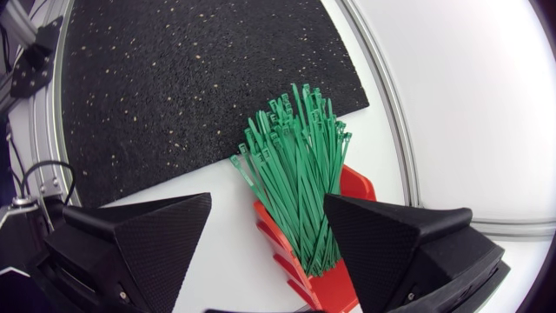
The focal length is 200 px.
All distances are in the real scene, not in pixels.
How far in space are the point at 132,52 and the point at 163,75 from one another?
0.254 ft

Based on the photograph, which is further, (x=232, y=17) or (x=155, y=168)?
(x=232, y=17)

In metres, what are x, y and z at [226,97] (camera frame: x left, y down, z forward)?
(0.066, -0.074, 0.289)

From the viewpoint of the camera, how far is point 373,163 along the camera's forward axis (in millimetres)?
414

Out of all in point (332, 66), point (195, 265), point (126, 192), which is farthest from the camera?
point (332, 66)

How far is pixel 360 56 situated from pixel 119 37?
20.95 inches

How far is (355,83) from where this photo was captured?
39.4 centimetres

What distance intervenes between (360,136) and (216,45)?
340 mm

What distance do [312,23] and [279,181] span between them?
1.143 feet

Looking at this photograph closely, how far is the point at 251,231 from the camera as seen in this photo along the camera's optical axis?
0.298 m

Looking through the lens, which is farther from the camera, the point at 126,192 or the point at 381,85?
the point at 381,85

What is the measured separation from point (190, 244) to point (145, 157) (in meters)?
0.211

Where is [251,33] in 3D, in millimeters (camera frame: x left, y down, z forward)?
(33, -203, 313)

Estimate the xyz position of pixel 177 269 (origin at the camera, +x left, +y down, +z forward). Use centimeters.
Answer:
(4.0, 5.3, 6.7)

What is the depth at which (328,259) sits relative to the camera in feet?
1.026

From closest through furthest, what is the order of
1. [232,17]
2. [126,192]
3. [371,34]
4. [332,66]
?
[126,192], [232,17], [332,66], [371,34]

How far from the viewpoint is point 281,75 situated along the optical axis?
1.074 ft

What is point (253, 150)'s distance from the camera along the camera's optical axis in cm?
21.8

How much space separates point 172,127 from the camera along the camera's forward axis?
257 millimetres

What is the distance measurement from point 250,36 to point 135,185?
306 mm

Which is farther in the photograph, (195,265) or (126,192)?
(195,265)

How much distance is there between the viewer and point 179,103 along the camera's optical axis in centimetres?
26.3

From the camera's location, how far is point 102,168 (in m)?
0.210
